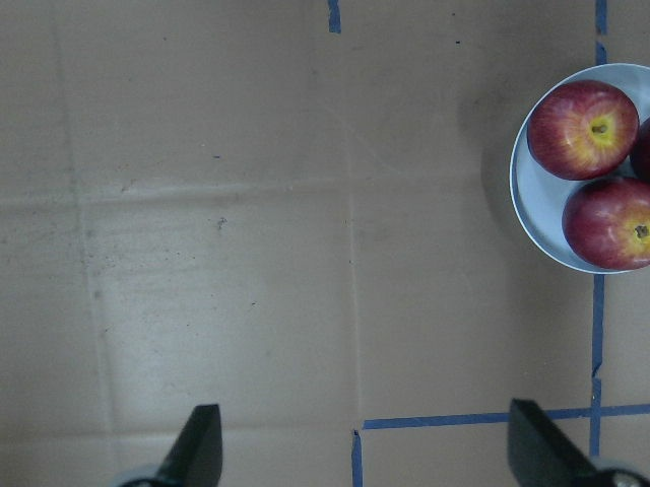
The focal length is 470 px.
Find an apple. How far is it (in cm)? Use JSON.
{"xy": [583, 127], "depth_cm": 35.5}
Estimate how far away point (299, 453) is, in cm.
47.3
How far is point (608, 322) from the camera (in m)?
0.452
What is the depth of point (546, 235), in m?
0.428
